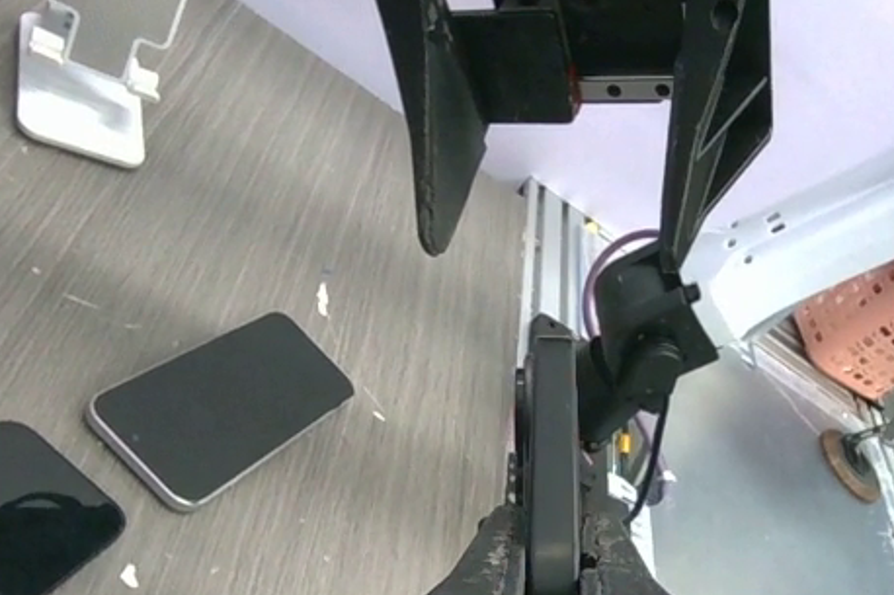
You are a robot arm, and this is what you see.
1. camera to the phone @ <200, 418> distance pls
~42.6 cm
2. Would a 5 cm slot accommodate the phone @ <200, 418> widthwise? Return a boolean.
False
